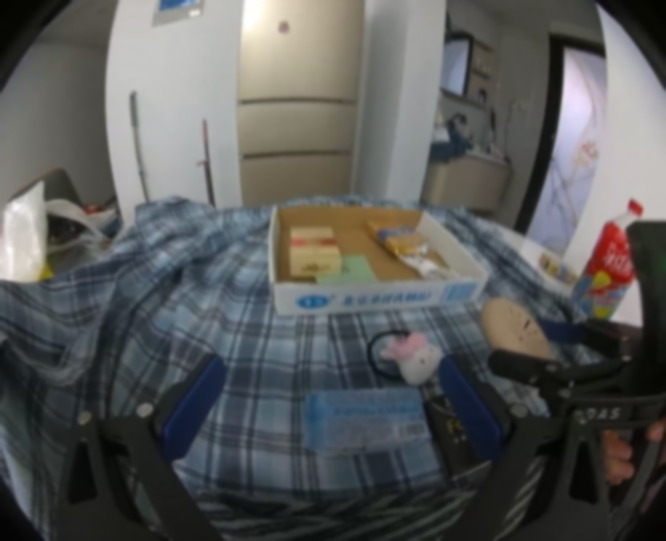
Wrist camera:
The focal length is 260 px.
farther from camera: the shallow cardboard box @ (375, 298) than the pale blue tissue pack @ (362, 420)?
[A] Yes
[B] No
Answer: A
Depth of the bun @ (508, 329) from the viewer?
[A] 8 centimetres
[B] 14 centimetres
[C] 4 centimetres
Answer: B
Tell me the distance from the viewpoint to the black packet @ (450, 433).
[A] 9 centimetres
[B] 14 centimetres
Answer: B
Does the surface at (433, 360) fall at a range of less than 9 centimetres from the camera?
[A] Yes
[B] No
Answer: B
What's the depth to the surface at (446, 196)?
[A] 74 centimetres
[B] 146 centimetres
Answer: B
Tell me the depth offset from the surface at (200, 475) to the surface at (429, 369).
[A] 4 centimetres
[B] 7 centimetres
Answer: B
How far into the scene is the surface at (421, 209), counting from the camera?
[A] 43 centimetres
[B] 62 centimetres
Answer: A
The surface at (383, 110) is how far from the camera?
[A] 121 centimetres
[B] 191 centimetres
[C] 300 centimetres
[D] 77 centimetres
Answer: A
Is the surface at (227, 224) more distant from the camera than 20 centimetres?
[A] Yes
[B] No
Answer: A
